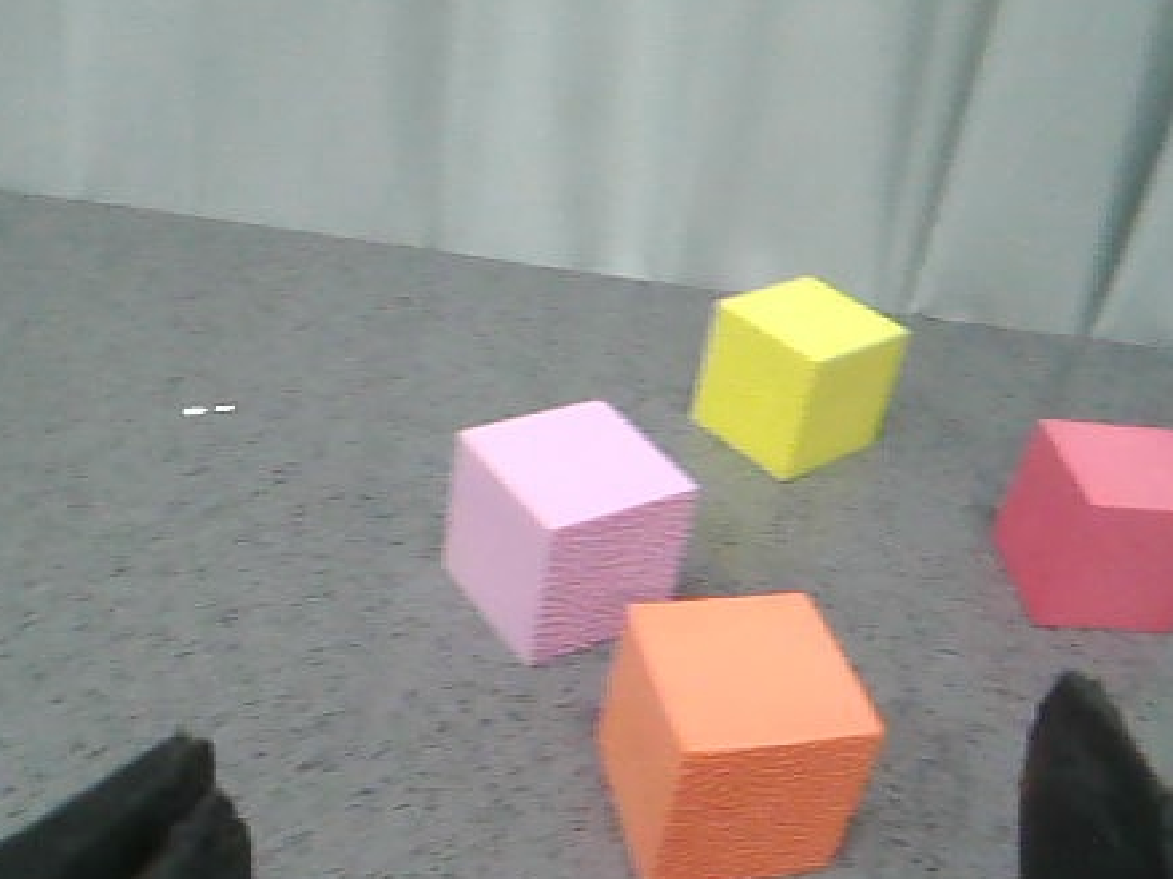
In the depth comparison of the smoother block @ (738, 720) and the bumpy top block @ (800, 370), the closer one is the smoother block.
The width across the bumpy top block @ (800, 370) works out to 0.08 m.
